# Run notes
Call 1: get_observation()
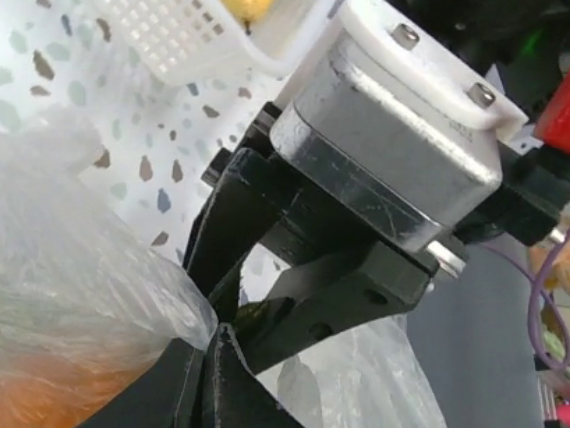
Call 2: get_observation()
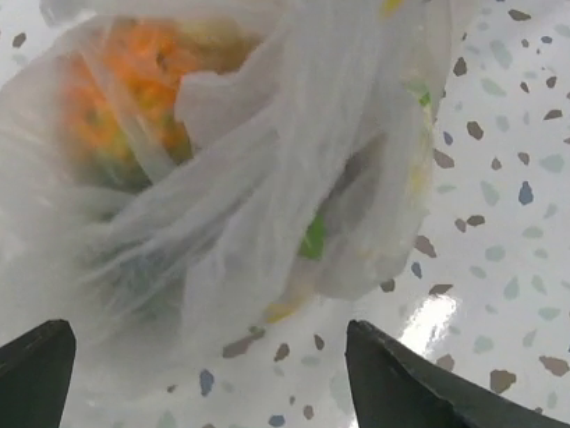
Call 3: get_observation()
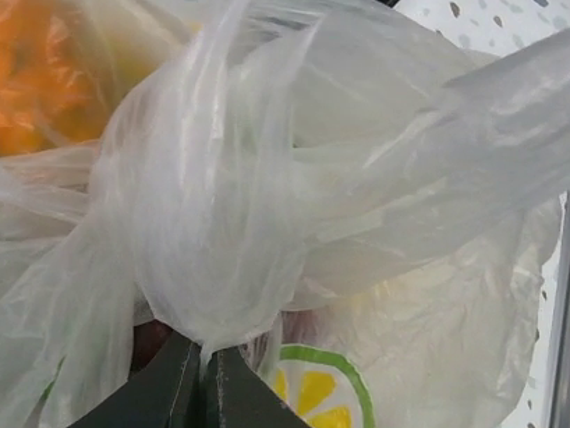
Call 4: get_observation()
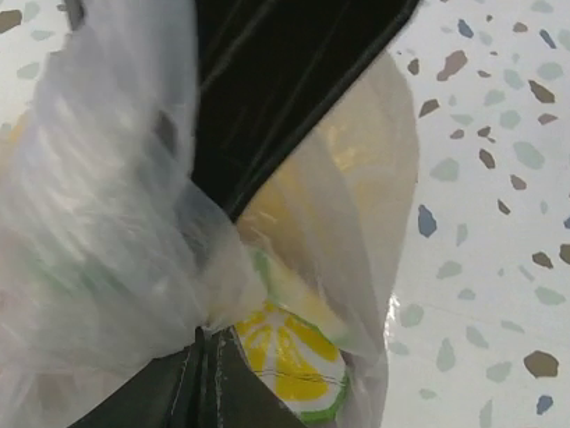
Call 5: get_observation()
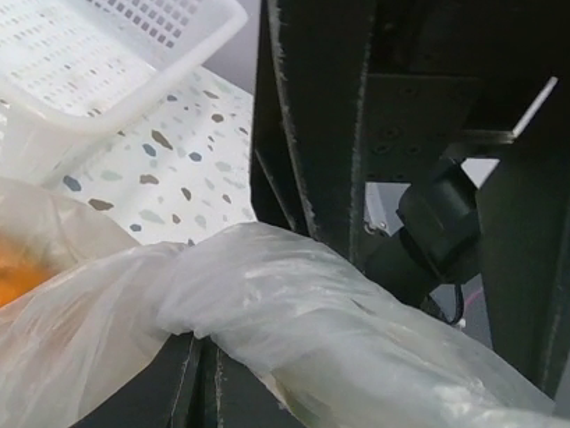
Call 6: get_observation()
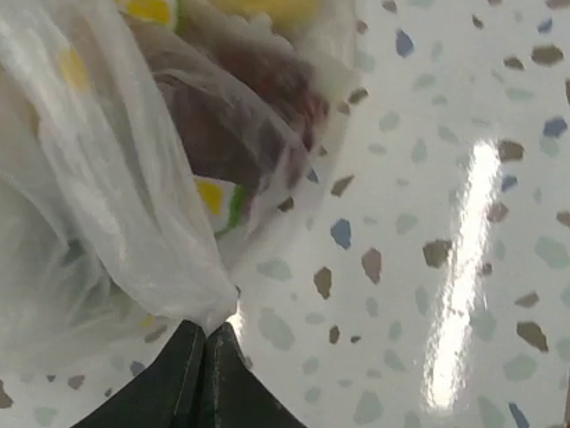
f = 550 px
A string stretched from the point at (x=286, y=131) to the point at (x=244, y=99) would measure thirty-one millimetres.
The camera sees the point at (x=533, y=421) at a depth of three hundred one millimetres.
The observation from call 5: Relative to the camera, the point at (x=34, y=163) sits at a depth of three hundred nine millimetres.
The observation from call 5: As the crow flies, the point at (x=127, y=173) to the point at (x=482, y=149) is three hundred twenty-one millimetres.
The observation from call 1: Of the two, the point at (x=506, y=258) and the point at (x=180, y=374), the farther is the point at (x=506, y=258).
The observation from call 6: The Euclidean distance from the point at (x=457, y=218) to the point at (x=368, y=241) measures fifty-five millimetres.
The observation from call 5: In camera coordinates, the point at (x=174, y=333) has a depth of one hundred twenty-four millimetres.
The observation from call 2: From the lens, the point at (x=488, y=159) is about four hundred twenty-five millimetres away.
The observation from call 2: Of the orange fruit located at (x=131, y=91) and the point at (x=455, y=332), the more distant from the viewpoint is the point at (x=455, y=332).
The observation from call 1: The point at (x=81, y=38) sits three hundred eighty-two millimetres from the camera.
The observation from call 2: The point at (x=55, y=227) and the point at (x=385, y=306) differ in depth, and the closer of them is the point at (x=55, y=227).
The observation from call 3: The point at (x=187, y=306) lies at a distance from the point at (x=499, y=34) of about four hundred thirty-eight millimetres.
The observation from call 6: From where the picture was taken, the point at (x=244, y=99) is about three hundred ten millimetres away.
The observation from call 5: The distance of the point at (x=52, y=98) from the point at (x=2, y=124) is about one hundred sixty-six millimetres.
